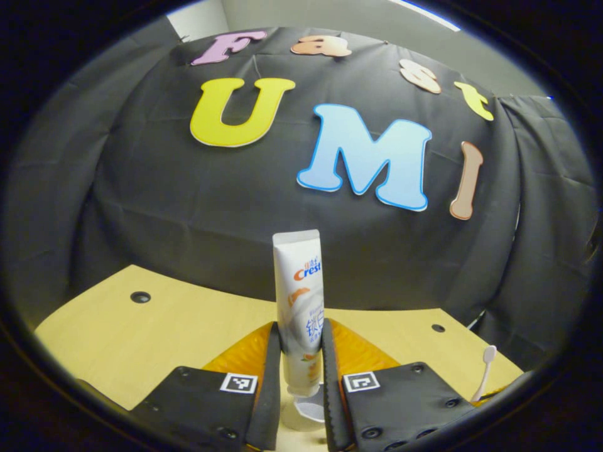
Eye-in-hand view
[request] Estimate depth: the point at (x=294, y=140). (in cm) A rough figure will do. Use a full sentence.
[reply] The z-distance from the camera to the point at (x=294, y=140) is 50 centimetres.
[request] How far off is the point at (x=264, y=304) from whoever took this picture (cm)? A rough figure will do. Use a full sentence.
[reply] Measured from the camera, the point at (x=264, y=304) is 52 centimetres away.
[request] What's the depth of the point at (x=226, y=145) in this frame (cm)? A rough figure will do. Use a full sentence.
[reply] The distance between the lens and the point at (x=226, y=145) is 48 centimetres.
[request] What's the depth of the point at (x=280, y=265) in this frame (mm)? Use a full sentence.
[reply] From the viewpoint of this photo, the point at (x=280, y=265) is 98 millimetres away.
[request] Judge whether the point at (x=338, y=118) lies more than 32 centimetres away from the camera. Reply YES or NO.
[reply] YES
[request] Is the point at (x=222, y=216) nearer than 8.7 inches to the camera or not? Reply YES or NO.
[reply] NO
